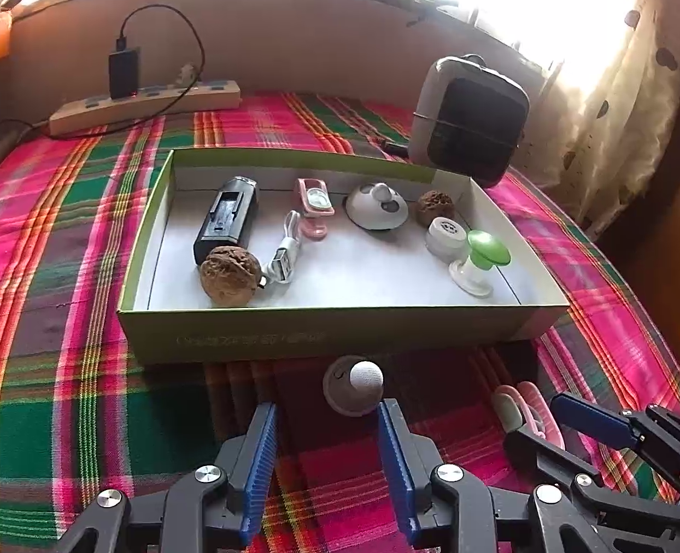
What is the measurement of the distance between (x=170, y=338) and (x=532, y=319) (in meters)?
0.187

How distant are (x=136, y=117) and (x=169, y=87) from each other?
0.071m

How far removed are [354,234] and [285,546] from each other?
0.605ft

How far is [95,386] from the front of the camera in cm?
11.2

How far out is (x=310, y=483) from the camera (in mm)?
110

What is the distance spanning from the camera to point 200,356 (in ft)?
0.426

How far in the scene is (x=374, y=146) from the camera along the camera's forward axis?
0.361 metres

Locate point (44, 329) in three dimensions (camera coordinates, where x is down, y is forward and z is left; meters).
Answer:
(0.020, 0.122, 0.152)

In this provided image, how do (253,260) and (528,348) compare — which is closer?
(253,260)

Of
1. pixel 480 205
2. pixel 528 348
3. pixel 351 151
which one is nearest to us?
pixel 528 348

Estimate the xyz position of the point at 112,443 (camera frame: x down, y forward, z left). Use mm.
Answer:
(63, 98, 90)

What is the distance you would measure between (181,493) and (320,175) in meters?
0.221

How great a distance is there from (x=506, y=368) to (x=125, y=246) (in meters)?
0.240

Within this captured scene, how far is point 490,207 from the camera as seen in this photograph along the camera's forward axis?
249mm

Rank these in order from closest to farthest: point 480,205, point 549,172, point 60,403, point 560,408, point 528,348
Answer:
1. point 60,403
2. point 560,408
3. point 528,348
4. point 480,205
5. point 549,172

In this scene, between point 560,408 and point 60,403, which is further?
point 560,408

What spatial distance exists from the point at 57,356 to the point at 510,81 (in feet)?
1.391

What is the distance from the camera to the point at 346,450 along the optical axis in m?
0.123

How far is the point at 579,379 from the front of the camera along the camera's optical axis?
185mm

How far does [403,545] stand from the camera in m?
0.097

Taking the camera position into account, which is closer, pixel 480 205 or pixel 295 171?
pixel 295 171

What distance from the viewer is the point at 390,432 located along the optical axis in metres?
0.094

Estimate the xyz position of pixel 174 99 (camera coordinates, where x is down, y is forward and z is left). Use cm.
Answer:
(-22.6, 33.7, 19.7)
